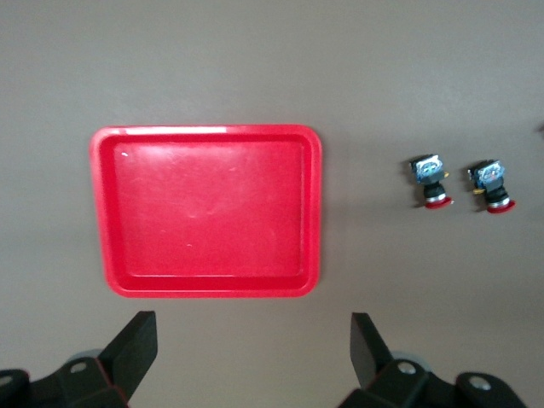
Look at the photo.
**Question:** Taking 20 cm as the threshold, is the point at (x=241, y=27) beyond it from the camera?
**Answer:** yep

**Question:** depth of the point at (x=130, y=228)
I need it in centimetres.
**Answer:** about 52.2 cm

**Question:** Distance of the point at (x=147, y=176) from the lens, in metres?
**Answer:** about 0.505 m

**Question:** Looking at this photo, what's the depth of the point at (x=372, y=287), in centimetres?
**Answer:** about 54.6 cm

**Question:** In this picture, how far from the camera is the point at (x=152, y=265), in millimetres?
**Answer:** about 535 mm

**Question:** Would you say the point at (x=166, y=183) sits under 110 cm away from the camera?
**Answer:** yep

